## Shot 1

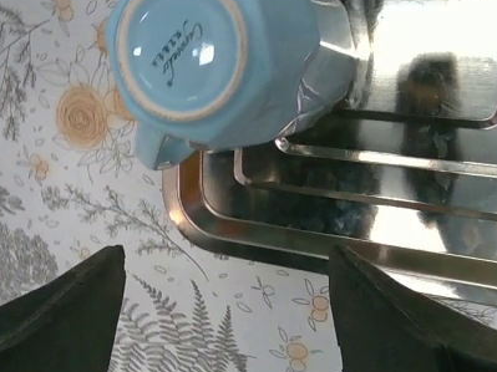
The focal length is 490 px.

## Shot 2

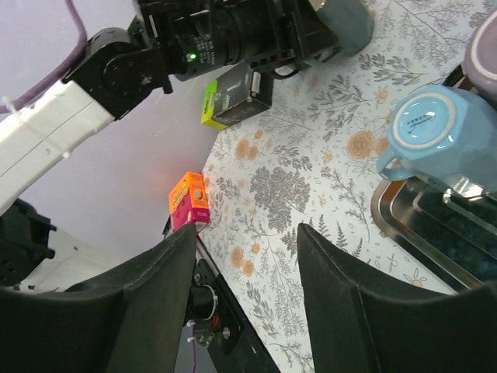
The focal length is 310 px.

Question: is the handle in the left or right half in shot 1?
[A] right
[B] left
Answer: [B] left

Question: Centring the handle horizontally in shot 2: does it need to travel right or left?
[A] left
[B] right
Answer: [A] left

